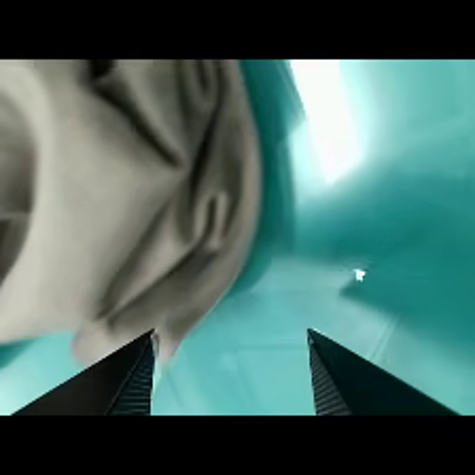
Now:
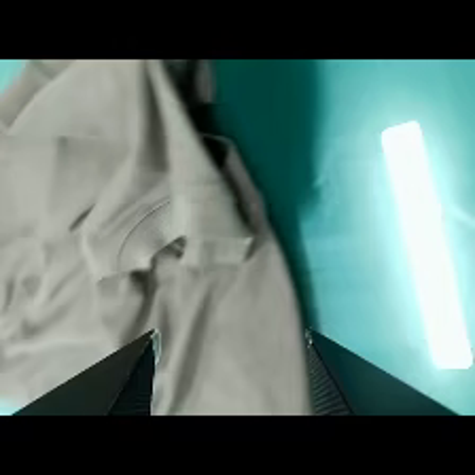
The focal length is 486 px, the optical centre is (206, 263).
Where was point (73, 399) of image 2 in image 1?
on the gripper
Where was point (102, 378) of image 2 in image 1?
on the gripper
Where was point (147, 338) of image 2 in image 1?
on the gripper
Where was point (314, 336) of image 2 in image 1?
on the gripper
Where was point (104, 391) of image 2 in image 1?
on the gripper
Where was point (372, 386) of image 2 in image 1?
on the gripper
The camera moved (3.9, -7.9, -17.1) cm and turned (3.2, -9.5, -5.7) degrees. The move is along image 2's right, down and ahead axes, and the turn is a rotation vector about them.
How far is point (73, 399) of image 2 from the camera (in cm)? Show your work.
Match in image 1: it moves with the camera, so can't triangulate
Depth by eye ≈ 13.5 cm
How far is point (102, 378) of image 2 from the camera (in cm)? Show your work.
Match in image 1: it moves with the camera, so can't triangulate
Depth by eye ≈ 14.9 cm
